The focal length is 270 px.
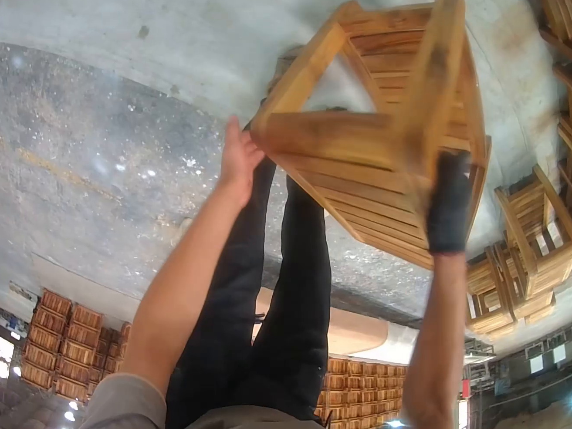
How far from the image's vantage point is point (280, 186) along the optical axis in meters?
1.100

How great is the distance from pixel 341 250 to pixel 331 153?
117.1 centimetres

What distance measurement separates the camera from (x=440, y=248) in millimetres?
282

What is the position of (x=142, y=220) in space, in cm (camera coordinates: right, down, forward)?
(-77.1, 2.3, 130.1)

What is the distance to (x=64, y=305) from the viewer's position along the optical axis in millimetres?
2899

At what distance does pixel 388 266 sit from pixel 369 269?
12.9 cm

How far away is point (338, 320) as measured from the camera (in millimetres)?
1564

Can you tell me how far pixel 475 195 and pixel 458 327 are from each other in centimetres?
46.8

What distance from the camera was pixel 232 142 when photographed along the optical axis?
37.8 cm

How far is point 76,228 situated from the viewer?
4.702ft

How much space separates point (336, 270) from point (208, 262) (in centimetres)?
138.4

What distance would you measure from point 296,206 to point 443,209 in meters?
0.407

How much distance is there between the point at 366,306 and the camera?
2102 millimetres

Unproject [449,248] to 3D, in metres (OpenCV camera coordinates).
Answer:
(0.197, 0.037, 0.276)

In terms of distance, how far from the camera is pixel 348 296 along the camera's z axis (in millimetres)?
1971

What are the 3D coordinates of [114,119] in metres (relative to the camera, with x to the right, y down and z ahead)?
(-0.631, -0.374, 0.814)

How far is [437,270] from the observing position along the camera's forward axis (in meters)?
0.288
